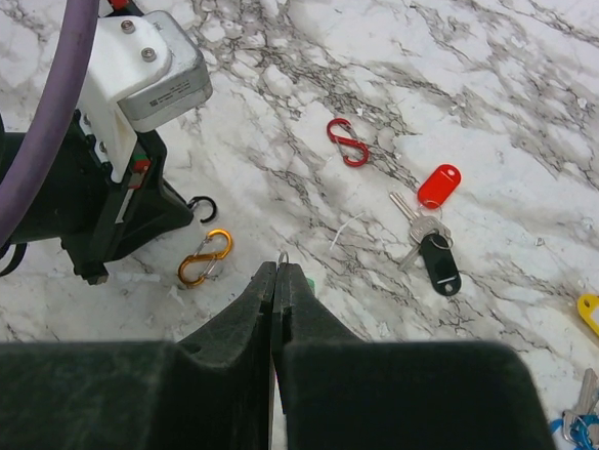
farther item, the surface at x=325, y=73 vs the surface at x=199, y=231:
the surface at x=325, y=73
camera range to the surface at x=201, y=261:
31.5 centimetres
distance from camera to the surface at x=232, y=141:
35.5 centimetres
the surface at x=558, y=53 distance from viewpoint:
38.8 centimetres
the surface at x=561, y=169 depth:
34.0 centimetres
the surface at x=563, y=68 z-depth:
38.1 centimetres
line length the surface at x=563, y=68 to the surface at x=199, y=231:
37.3 centimetres
